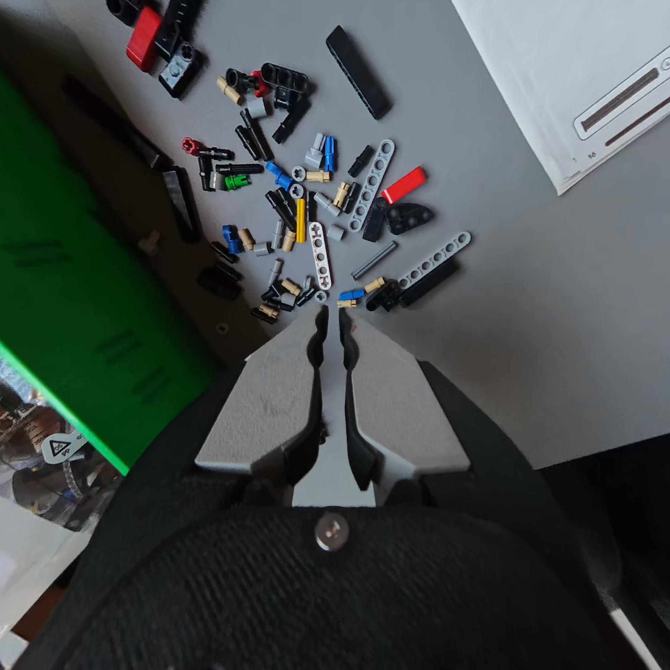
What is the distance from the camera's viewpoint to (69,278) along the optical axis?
12.1 centimetres

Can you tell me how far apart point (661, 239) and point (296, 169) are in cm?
20.6

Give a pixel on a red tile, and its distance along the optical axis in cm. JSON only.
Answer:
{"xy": [404, 184], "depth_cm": 14.8}

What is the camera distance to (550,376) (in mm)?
194

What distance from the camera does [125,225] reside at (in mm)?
169

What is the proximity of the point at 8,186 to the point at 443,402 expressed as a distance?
184 mm

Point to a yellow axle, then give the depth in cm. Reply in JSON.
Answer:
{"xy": [300, 220], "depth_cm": 15.9}

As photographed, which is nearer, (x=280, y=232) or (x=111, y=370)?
(x=111, y=370)

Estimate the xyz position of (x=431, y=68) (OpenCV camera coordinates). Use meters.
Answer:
(0.046, -0.127, 0.134)

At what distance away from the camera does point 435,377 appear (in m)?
0.089

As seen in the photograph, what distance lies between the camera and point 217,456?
0.217 feet

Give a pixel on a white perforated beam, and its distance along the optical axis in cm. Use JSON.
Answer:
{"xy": [320, 255], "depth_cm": 17.0}

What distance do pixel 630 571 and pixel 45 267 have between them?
24.21 inches

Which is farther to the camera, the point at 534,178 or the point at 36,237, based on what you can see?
the point at 534,178

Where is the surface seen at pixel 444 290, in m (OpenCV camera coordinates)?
(0.068, -0.028, 0.175)

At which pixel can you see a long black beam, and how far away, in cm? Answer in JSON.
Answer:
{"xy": [358, 72], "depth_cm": 13.1}

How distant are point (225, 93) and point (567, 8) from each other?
15.7cm

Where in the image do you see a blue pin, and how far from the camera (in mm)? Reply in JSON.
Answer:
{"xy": [351, 294], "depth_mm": 175}

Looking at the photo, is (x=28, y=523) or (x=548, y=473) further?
(x=548, y=473)

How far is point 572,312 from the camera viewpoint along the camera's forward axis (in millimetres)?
176

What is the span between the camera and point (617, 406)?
0.200 metres

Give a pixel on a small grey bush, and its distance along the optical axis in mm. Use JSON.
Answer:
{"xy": [321, 296], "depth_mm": 181}

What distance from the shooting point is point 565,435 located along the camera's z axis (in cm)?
21.3
